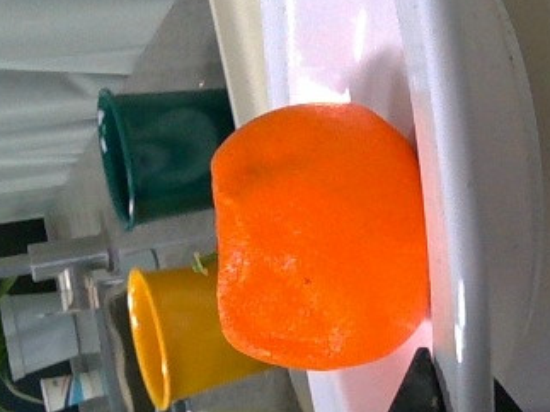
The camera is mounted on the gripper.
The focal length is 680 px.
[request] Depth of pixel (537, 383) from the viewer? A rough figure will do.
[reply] 18 centimeters
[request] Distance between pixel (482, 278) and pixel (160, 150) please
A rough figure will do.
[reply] 30 centimeters
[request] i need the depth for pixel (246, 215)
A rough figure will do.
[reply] 15 centimeters
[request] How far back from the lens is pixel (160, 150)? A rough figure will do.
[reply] 35 centimeters
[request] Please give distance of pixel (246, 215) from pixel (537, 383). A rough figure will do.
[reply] 9 centimeters
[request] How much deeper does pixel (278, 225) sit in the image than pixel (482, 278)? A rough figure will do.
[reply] 8 centimeters
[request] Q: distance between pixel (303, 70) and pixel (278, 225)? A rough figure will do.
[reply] 8 centimeters
